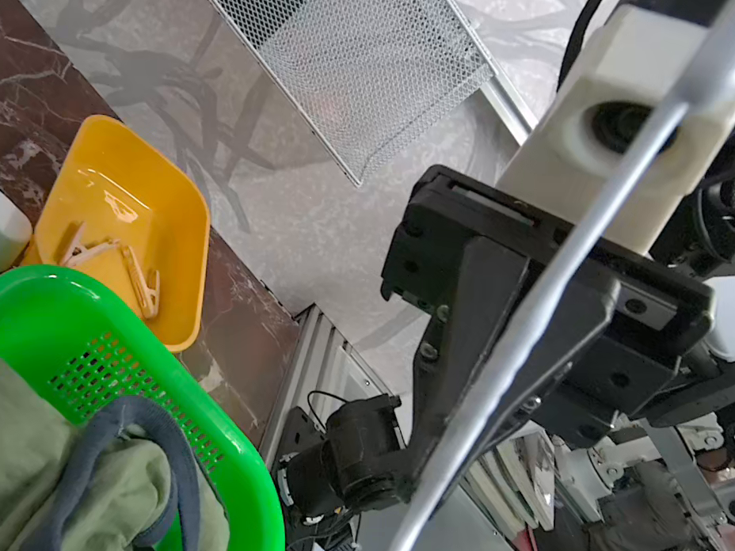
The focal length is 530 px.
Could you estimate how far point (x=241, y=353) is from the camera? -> ~24.3 inches.
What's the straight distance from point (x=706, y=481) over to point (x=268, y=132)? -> ~28.7 inches.
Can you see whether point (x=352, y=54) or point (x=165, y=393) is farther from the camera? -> Point (x=352, y=54).
